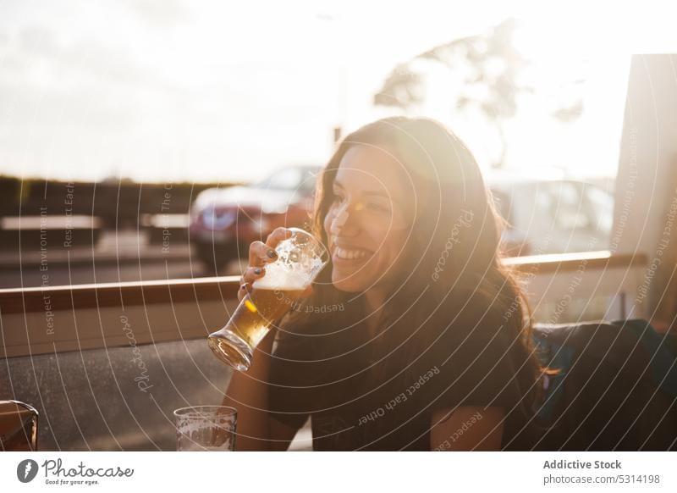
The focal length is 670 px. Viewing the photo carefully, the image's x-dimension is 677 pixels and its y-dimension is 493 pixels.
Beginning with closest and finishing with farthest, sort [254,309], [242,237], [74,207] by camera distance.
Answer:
[254,309], [74,207], [242,237]

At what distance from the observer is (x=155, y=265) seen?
3.86 metres

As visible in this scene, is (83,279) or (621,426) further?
(83,279)

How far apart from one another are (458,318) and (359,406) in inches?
6.5

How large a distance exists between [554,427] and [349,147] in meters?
0.43

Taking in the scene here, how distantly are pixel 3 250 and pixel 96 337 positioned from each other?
109 inches

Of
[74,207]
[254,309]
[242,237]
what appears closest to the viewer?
[254,309]

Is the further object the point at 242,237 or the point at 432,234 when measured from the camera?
the point at 242,237

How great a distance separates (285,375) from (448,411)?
0.69ft

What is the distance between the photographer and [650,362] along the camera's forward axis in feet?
2.81

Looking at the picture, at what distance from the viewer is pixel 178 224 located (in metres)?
2.11

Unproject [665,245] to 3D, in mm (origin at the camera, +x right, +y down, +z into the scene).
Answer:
(554, -2, 1140)

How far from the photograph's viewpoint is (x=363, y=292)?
88 cm

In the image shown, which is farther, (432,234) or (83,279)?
(83,279)

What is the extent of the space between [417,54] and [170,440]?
1.92 ft

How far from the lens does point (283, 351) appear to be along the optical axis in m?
0.87

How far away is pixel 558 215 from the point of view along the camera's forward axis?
50.7 inches

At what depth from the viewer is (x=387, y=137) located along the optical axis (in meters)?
0.82

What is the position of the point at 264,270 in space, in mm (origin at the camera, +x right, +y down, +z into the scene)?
(-82, 27, 748)

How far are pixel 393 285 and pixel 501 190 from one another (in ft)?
0.92

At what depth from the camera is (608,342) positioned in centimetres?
84

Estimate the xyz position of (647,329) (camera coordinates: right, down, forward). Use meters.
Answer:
(0.40, 0.11, 0.88)

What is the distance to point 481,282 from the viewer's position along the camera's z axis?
2.71 feet
